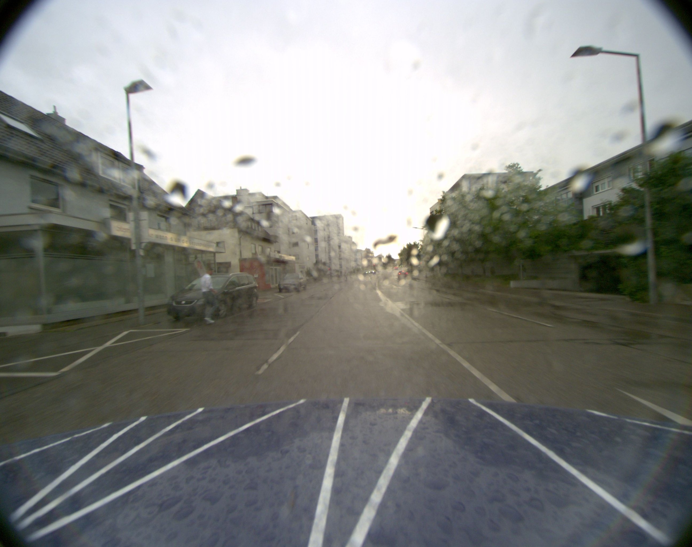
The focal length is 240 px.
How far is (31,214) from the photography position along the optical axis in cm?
877

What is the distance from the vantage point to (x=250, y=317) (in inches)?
392

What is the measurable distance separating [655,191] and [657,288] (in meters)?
3.22

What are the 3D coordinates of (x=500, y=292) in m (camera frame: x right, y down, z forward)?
(9.76, 1.02, 15.51)

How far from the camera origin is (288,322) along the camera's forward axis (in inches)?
348

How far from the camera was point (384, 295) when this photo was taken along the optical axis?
55.6ft

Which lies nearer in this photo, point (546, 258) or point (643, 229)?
point (643, 229)

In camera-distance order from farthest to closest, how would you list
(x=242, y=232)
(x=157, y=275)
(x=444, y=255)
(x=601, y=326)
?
(x=444, y=255), (x=242, y=232), (x=157, y=275), (x=601, y=326)

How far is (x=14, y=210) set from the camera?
8329mm

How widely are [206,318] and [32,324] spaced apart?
4829 millimetres

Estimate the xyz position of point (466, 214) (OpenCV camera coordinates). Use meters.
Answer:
(10.34, -5.38, 21.19)

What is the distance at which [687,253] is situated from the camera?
826 centimetres

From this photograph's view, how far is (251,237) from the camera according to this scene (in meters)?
27.4

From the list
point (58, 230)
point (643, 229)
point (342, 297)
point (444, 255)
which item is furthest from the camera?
point (444, 255)

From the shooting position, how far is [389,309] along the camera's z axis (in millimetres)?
10943

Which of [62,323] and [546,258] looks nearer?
[62,323]

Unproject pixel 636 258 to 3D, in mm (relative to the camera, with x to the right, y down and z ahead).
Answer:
(10142, -604, 8534)

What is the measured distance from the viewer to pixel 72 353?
5676 mm

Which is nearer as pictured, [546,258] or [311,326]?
[311,326]

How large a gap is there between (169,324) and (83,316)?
2.60 metres

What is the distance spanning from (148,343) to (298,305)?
748cm

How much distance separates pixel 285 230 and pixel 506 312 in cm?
4352

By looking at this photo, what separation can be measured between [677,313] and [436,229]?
1103 inches
